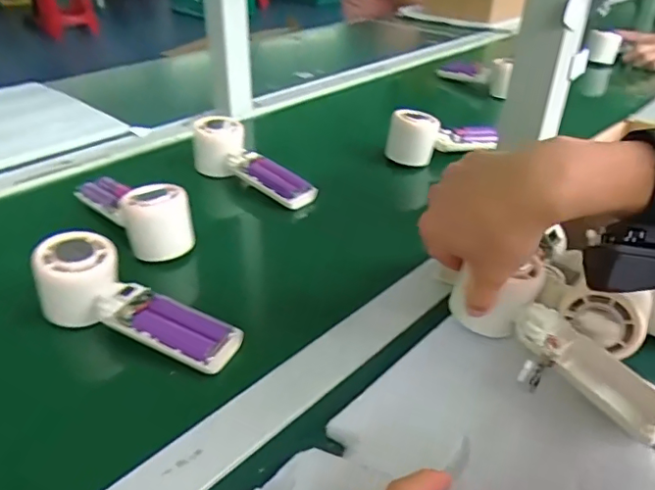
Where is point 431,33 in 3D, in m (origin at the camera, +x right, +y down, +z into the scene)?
(0.252, -0.510, 1.348)

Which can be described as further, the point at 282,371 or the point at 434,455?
the point at 282,371

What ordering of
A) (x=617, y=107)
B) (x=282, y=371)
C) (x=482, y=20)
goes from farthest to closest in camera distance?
(x=482, y=20)
(x=617, y=107)
(x=282, y=371)

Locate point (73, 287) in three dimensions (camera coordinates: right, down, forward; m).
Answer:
(-0.187, 0.031, 0.412)

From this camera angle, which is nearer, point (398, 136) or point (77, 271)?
point (77, 271)

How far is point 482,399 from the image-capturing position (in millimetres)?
370

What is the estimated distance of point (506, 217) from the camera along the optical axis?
31.5 centimetres

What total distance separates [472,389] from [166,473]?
20.2cm

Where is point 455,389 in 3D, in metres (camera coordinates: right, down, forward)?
(0.087, 0.098, 0.379)

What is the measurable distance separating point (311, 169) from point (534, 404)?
0.419 metres

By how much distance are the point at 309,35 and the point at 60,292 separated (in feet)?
3.204

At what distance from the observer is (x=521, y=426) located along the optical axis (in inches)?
13.78

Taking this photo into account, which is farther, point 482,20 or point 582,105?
point 482,20

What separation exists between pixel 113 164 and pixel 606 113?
0.969m

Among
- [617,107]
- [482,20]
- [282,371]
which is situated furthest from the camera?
[482,20]

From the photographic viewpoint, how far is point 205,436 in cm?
34.8

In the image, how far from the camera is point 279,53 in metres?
1.261

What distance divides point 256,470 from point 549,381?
0.196m

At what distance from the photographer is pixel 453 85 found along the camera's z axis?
0.993m

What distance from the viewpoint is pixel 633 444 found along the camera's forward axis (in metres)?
0.341

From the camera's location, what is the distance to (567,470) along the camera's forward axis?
0.326 meters

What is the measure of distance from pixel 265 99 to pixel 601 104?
710 millimetres

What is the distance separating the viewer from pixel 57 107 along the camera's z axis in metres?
0.803
